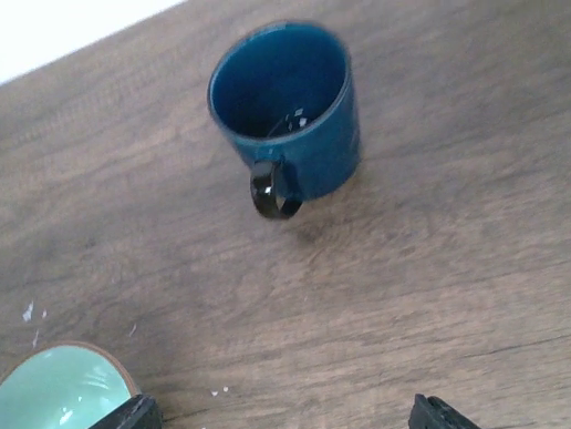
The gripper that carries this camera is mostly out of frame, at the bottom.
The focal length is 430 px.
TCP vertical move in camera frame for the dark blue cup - Up.
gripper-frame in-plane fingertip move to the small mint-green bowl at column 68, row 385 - Left by 14 centimetres; down by 12 centimetres.
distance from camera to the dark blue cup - 31 centimetres.
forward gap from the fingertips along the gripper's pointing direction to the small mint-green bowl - 15 centimetres.
